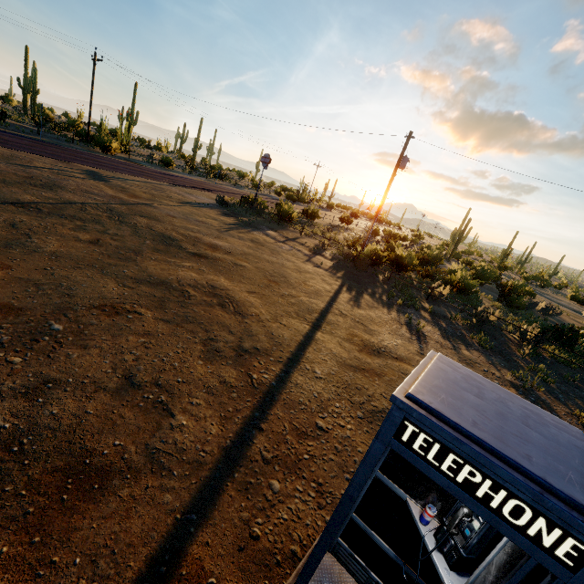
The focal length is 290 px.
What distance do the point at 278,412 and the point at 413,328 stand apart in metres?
8.15

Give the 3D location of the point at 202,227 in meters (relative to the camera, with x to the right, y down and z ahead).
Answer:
(-4.41, -3.16, 14.34)

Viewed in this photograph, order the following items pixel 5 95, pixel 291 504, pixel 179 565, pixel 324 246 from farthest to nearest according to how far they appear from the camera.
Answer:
pixel 5 95 → pixel 324 246 → pixel 291 504 → pixel 179 565

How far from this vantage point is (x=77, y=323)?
5414 mm

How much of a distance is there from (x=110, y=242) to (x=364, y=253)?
46.6ft

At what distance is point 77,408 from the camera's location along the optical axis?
3863 mm

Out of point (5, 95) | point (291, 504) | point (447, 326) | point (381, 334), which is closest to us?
point (291, 504)

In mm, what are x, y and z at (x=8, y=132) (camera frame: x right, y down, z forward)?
(-20589, -11571, 21219)

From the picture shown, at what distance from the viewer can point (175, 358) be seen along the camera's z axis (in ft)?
17.6

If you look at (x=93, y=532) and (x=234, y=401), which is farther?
(x=234, y=401)

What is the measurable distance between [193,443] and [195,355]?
1957 mm

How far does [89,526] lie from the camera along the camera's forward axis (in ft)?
9.25

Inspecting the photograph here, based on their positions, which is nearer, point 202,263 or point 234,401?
point 234,401

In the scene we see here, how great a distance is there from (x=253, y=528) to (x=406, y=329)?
353 inches

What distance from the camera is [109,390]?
4.30 m

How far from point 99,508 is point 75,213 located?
36.0 ft

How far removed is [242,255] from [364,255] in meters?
9.19

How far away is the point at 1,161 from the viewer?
1341 centimetres

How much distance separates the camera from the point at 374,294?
1402 centimetres

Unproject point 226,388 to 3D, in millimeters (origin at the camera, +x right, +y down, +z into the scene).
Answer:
(-1145, 1690, 5125)

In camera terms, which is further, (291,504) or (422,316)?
(422,316)

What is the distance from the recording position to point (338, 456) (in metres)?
4.52

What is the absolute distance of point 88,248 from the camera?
27.7 ft
